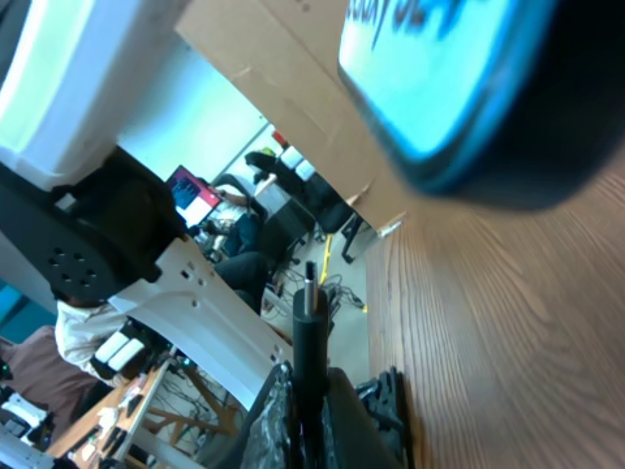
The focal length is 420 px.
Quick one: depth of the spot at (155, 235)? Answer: Somewhere near 12.4 inches.
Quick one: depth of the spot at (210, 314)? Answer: Somewhere near 13.1 inches.
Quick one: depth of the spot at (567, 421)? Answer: Somewhere near 14.5 inches.
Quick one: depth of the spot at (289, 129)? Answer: Somewhere near 33.0 inches.
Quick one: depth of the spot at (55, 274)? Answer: Somewhere near 11.3 inches.
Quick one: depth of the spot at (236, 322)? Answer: Somewhere near 13.6 inches.
